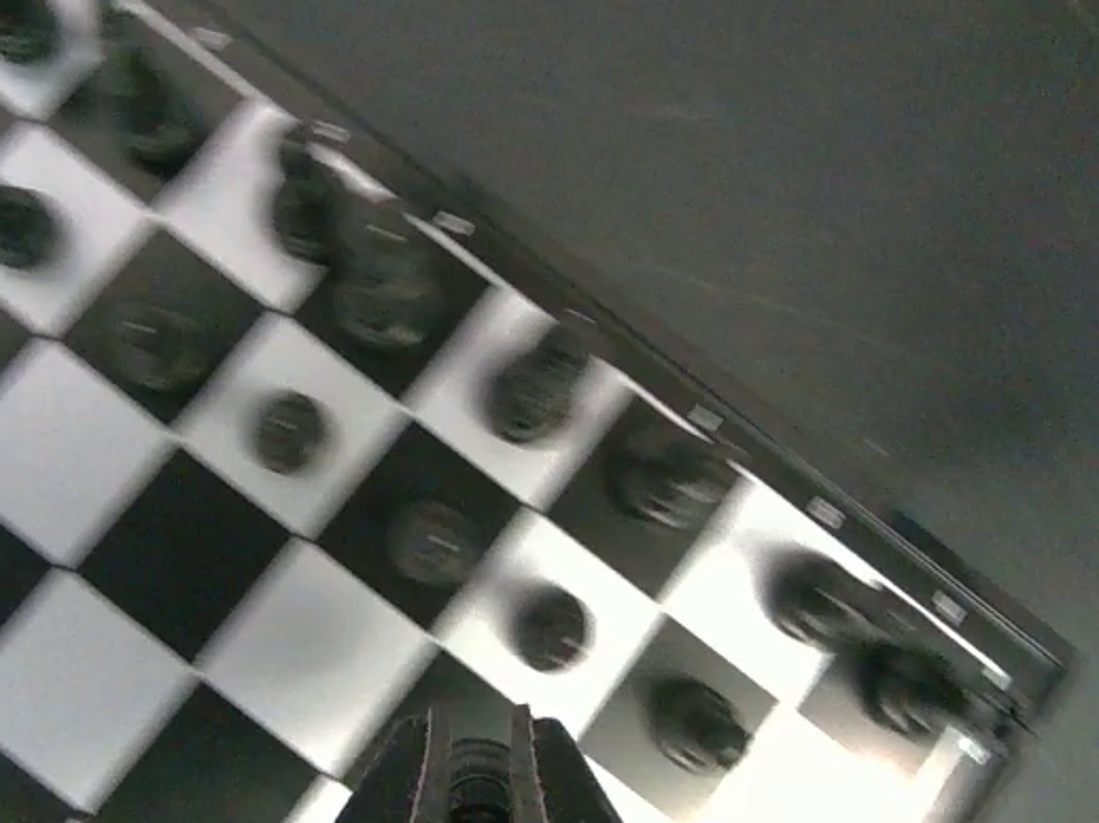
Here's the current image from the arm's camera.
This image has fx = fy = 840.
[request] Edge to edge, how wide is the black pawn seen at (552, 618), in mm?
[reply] approximately 15 millimetres
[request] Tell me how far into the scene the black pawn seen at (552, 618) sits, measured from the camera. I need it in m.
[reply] approximately 0.156 metres
